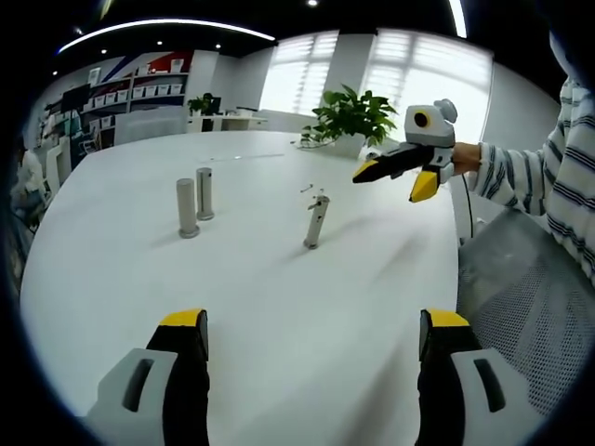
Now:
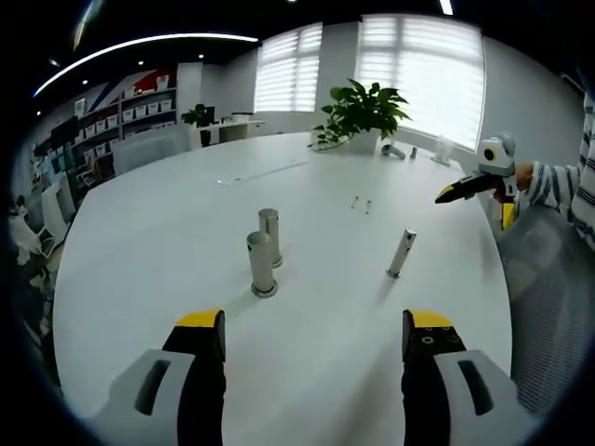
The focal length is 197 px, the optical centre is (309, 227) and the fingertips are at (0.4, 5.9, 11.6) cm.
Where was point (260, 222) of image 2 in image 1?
[198, 177]
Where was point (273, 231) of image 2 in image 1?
[206, 187]
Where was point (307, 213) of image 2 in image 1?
[257, 190]
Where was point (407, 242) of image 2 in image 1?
[318, 210]
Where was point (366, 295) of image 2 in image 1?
[273, 255]
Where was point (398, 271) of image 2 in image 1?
[314, 243]
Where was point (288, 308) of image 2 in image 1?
[200, 250]
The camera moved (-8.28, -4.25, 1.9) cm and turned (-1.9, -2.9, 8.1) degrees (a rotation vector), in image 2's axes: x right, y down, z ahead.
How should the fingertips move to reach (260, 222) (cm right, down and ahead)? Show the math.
In image 1: (198, 177)
Lens distortion: too large to triangulate
Depth ~ 18.8 cm
Right of the camera = (x - centre x) * depth / focal length = (260 - 309) * 18.8 / 197 = -4.7 cm
Down from the camera = (y - centre y) * depth / focal length = (222 - 227) * 18.8 / 197 = -0.5 cm
From the fingertips = (right, down, depth) - fingertips = (-4.7, -0.5, 18.8) - (0.4, 5.9, 11.6) = (-5.1, -6.4, 7.2) cm
Is that point where the fingertips would close? no
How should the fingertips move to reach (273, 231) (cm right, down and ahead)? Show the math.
In image 1: (206, 187)
Lens distortion: too large to triangulate
Depth ~ 19.3 cm
Right of the camera = (x - centre x) * depth / focal length = (273 - 309) * 19.3 / 197 = -3.5 cm
Down from the camera = (y - centre y) * depth / focal length = (231 - 227) * 19.3 / 197 = 0.4 cm
From the fingertips = (right, down, depth) - fingertips = (-3.5, 0.4, 19.3) - (0.4, 5.9, 11.6) = (-3.9, -5.5, 7.7) cm
Is that point where the fingertips would close? no
